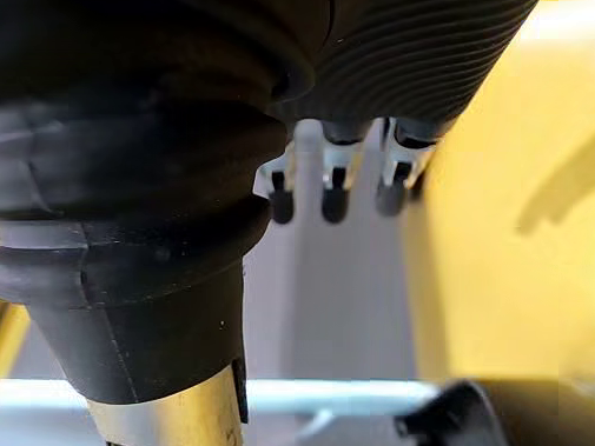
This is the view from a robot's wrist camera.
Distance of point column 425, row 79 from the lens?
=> about 0.09 m
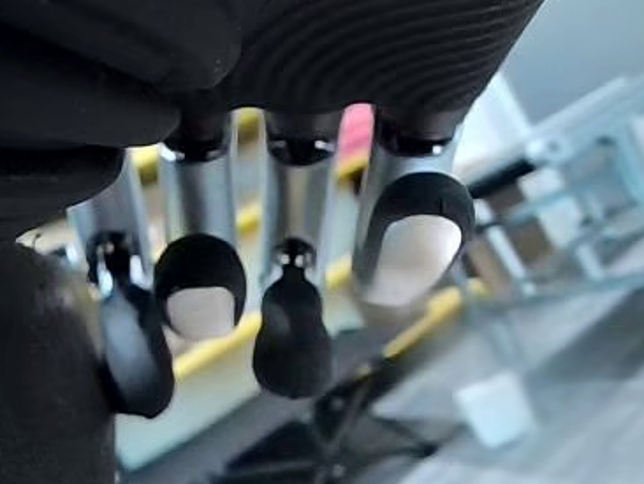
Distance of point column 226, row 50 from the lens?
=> about 0.06 m
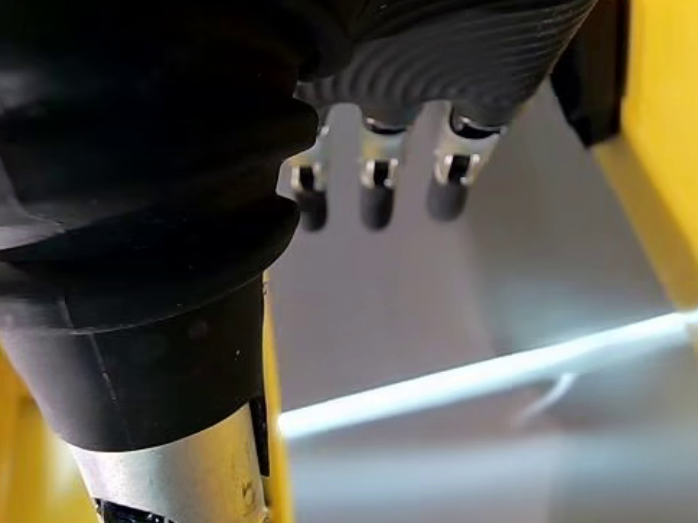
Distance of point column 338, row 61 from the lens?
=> about 0.07 m
